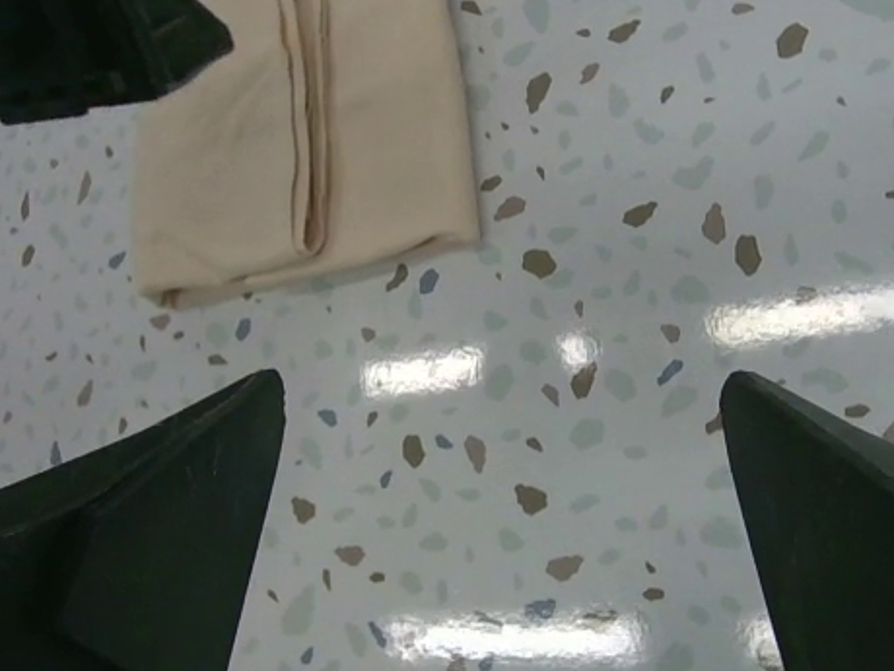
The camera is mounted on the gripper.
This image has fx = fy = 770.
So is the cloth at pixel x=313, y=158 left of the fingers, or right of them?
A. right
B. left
B
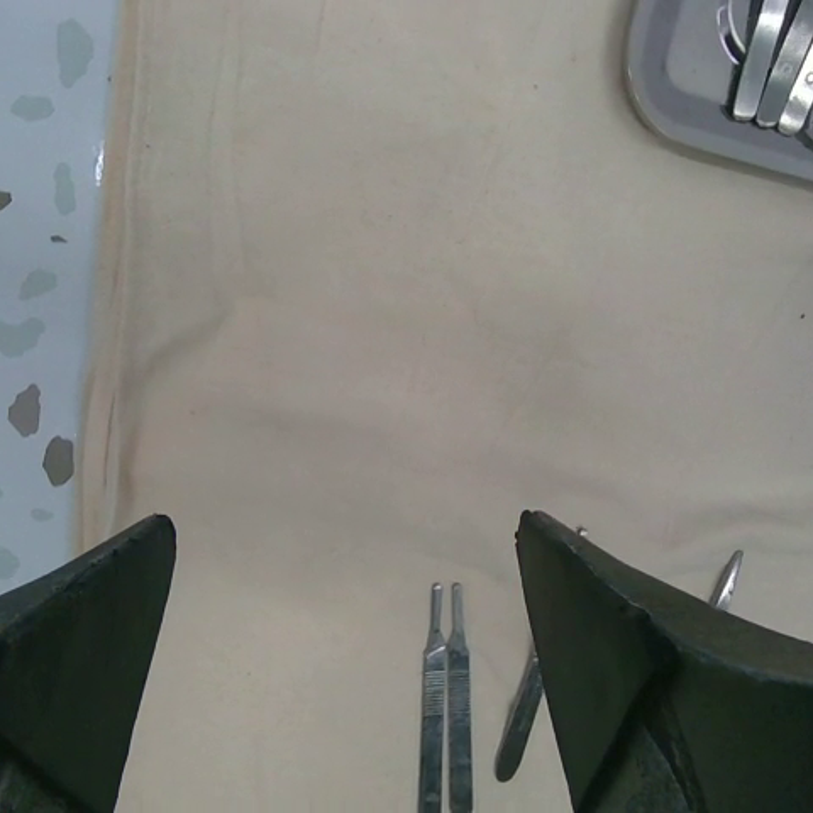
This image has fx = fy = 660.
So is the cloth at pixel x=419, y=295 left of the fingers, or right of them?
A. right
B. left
A
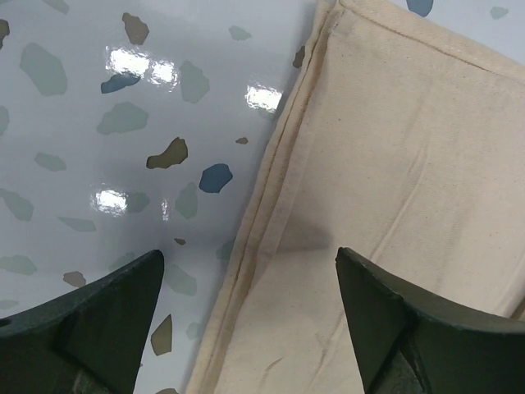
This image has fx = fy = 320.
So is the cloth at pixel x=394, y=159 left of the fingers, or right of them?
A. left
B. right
B
